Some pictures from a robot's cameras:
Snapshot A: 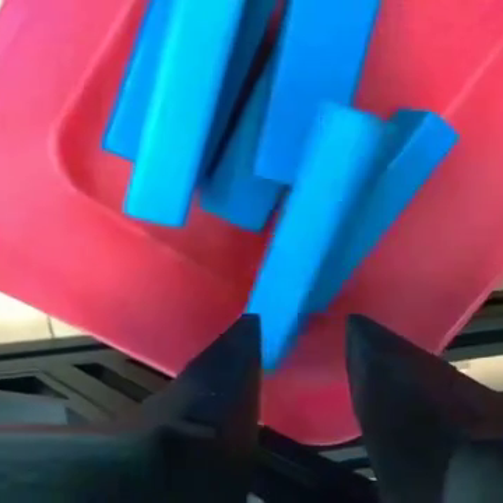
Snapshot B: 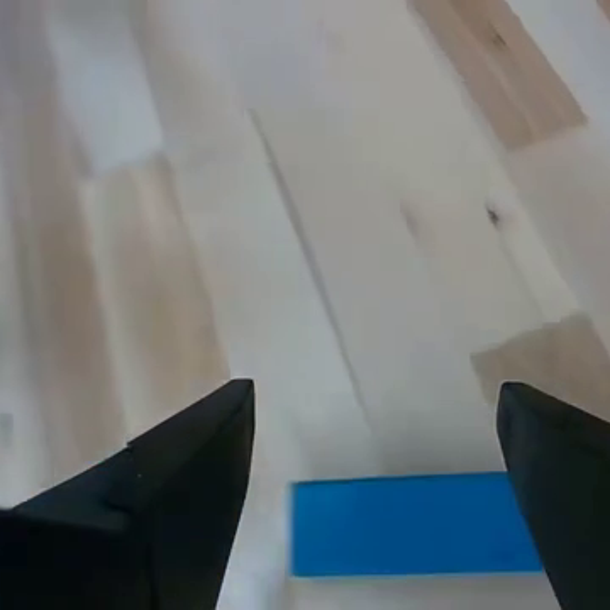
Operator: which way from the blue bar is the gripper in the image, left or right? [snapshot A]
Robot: left
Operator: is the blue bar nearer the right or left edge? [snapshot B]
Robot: right
